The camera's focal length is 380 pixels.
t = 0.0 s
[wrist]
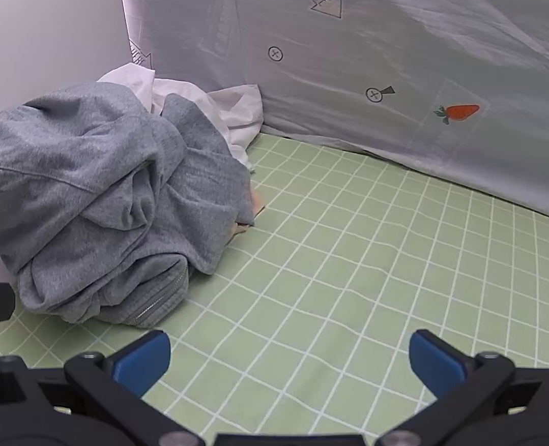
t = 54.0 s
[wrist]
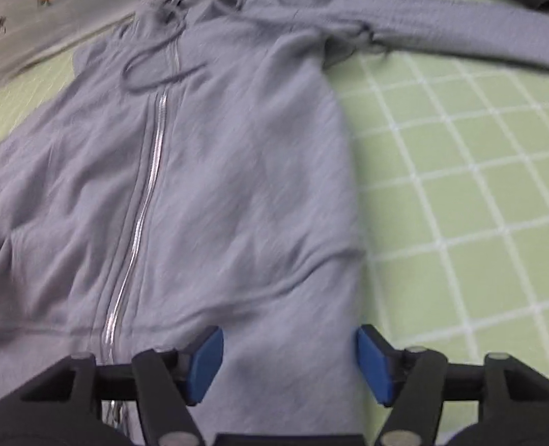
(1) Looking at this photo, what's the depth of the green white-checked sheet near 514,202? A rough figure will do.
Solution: approx. 18 cm
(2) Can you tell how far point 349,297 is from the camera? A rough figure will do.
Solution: approx. 16 cm
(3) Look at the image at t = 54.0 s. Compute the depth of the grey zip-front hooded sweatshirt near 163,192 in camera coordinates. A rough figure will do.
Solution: approx. 24 cm
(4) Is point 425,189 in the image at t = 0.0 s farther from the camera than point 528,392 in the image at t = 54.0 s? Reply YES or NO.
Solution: YES
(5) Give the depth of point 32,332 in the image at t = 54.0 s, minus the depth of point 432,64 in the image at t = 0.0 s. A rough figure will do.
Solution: -30 cm
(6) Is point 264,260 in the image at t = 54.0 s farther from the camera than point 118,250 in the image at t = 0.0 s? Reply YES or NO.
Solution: NO
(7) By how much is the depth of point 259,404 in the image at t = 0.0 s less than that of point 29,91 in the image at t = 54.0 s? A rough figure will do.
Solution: 22 cm
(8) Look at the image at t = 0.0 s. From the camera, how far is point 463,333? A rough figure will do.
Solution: approx. 35 cm
